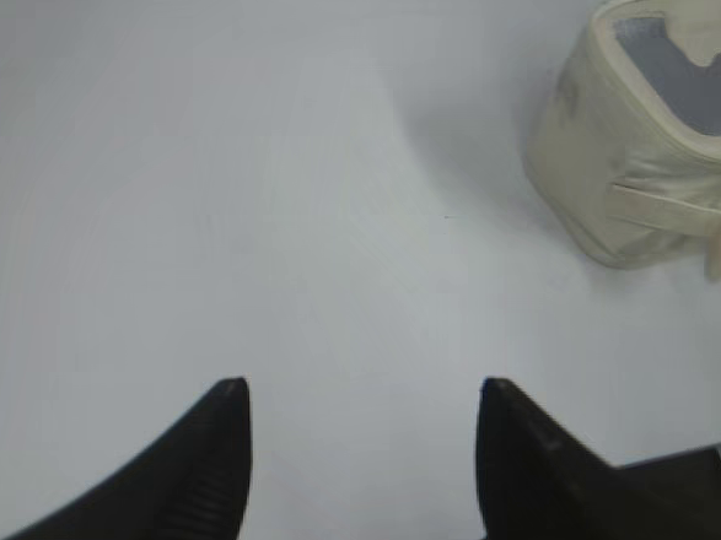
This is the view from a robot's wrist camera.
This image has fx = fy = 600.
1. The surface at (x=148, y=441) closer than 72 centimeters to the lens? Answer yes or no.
yes
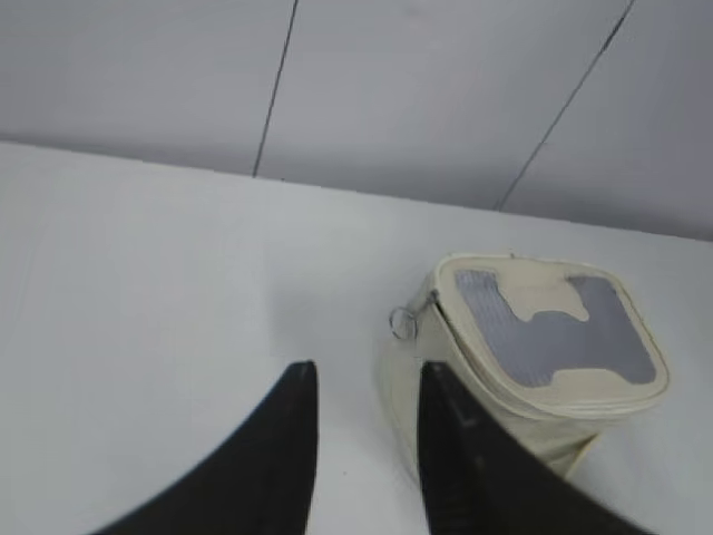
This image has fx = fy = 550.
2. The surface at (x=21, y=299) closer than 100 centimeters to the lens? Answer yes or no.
yes
